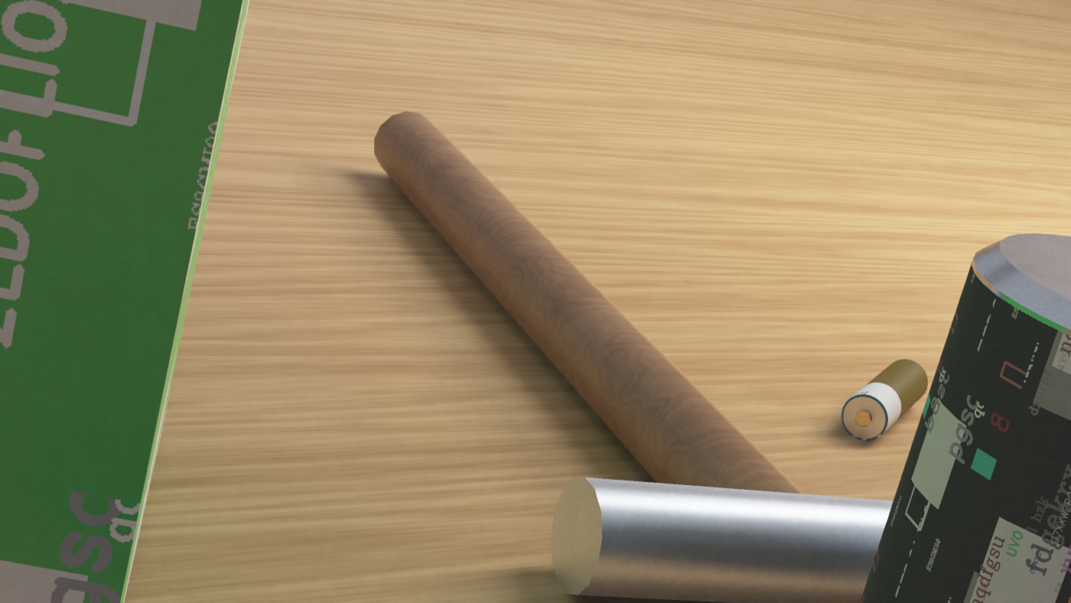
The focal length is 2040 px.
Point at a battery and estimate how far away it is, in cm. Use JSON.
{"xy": [884, 399], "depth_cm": 60.9}
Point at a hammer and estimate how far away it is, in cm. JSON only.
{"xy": [648, 413], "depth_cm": 53.2}
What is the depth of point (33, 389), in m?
0.310
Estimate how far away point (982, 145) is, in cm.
110.7
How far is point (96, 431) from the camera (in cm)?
31.3
